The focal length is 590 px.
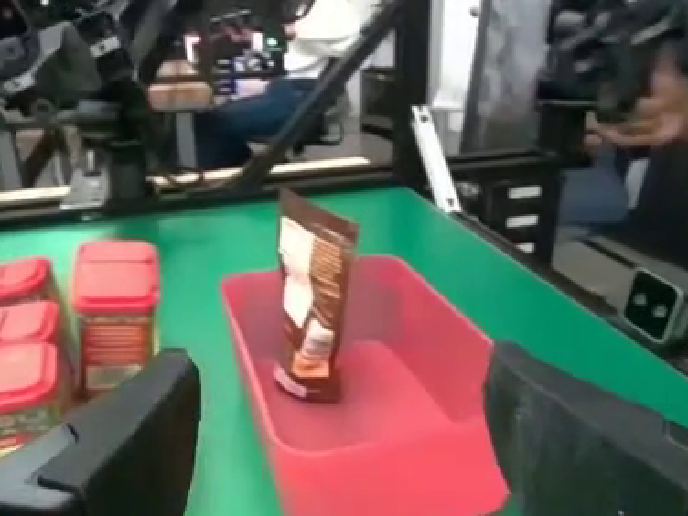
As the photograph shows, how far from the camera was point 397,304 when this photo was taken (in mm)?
398

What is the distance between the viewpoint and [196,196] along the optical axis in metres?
0.629

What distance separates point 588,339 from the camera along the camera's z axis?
0.418 meters

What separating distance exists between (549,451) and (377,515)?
0.187m

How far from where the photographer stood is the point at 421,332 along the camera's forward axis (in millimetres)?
369

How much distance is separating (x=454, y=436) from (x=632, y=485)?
0.189 metres

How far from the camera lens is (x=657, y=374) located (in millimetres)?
381

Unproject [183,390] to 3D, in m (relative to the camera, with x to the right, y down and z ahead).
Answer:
(-0.024, 0.020, 0.087)

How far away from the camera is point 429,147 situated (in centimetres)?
70.6

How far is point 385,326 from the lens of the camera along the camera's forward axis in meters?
0.404

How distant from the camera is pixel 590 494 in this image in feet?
0.252

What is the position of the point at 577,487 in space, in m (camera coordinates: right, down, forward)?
(0.030, 0.030, 0.079)

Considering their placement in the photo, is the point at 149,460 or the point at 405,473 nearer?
the point at 149,460

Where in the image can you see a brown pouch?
[313,304]

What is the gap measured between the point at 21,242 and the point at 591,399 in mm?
583

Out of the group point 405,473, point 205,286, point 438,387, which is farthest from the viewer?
point 205,286

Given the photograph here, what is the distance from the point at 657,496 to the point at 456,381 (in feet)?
0.886

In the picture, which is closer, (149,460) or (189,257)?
(149,460)
